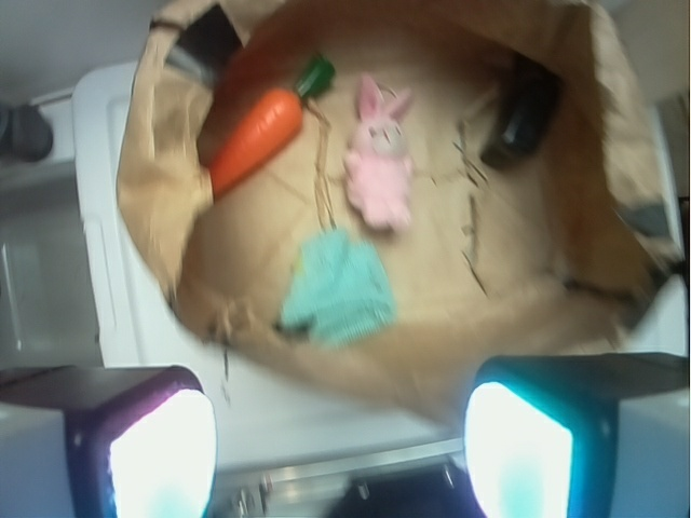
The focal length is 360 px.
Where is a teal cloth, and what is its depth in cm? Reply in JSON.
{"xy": [337, 288], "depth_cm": 23.5}
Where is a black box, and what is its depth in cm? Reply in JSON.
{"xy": [522, 111], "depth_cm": 21.0}
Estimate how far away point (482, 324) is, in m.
0.238
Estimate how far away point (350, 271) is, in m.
0.235
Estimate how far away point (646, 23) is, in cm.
21.1
